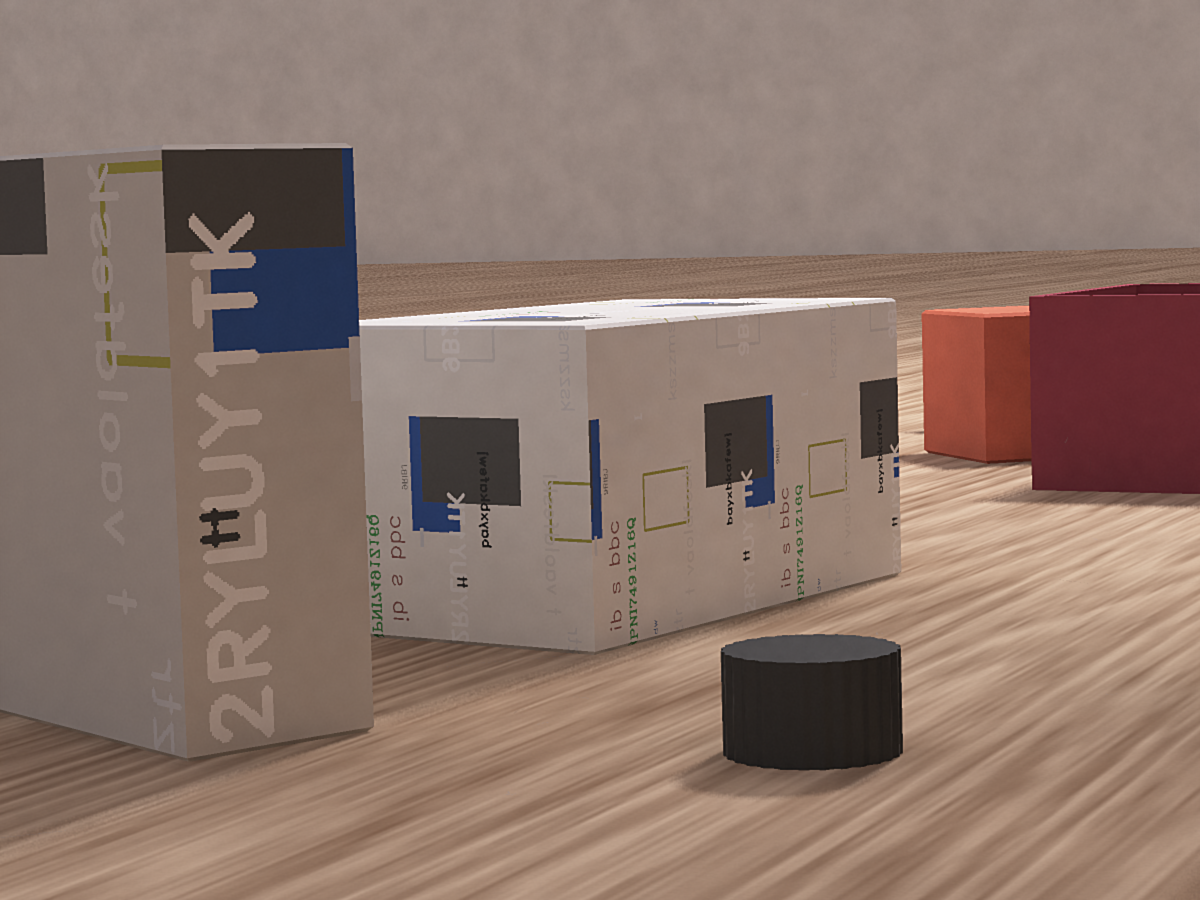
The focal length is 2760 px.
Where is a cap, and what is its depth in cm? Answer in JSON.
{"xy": [812, 701], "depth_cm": 41.6}
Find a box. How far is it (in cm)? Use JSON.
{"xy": [625, 466], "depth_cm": 53.6}
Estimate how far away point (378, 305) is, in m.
2.61
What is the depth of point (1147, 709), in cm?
45.8
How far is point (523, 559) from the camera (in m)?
0.54
